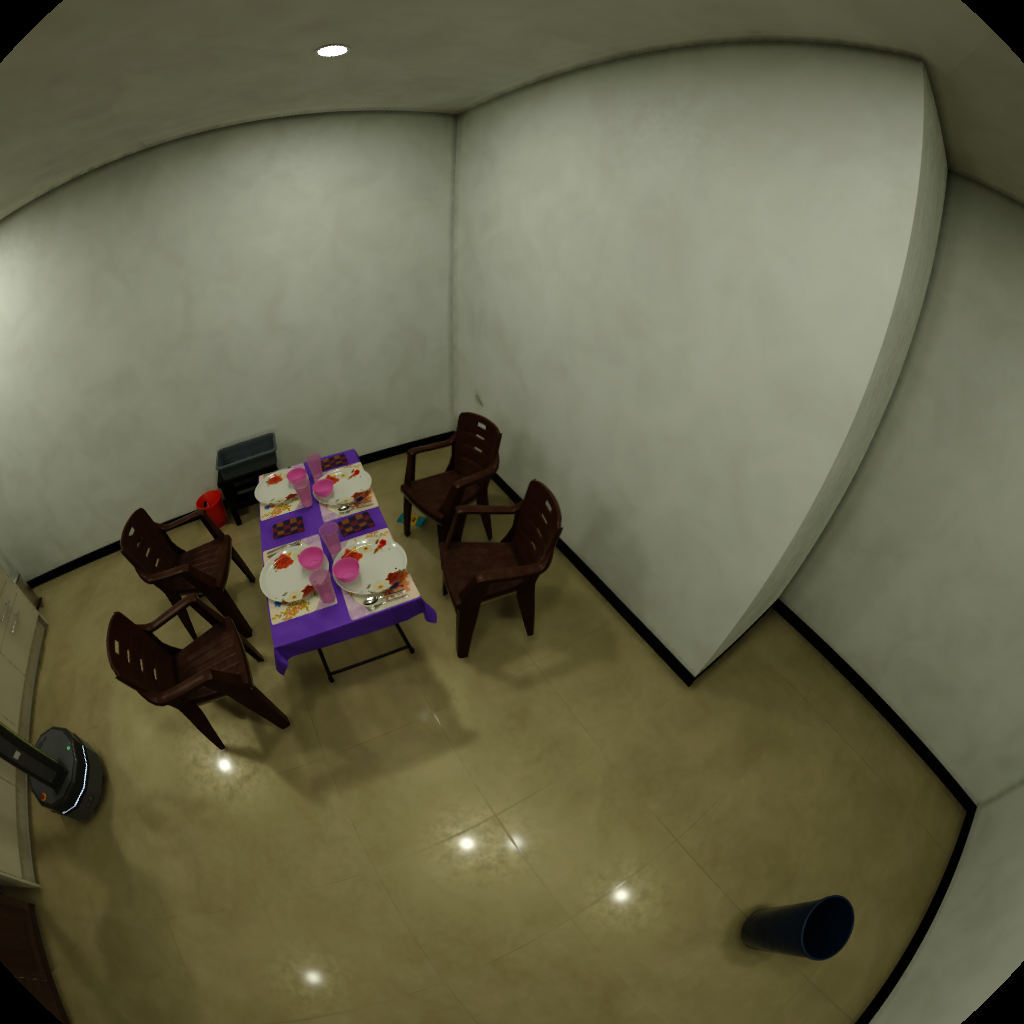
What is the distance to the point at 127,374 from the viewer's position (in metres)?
1.85

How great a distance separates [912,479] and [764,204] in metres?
1.56

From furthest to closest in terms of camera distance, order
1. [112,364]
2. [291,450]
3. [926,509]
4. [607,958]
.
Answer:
[291,450]
[112,364]
[926,509]
[607,958]

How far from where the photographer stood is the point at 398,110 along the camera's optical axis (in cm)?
178.5

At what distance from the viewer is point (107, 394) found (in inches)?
71.15

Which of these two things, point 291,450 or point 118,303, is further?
point 291,450

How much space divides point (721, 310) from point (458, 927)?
2618 millimetres

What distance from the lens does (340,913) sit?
3.325 feet

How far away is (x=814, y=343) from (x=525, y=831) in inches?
85.61

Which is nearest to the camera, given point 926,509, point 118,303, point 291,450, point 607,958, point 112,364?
point 607,958

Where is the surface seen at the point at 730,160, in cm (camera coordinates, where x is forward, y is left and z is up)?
(90.5, -75.7, 121.9)

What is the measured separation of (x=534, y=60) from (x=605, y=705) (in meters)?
3.25

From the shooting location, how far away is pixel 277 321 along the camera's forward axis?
235.2 centimetres

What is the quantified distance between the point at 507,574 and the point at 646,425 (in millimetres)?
918

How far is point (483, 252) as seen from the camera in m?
2.40

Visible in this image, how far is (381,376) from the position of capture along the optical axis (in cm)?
307.6

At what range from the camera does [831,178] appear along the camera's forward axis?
26.08 inches

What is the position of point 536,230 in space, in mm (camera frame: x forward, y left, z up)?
(1895, -135, 1552)

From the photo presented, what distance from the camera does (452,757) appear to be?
1.67m

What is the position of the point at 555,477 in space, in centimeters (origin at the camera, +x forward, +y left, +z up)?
(256.6, -27.4, 21.7)

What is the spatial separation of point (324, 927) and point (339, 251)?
12.550 feet

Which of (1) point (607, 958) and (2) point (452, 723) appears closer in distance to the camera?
(1) point (607, 958)

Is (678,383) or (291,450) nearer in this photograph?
(678,383)
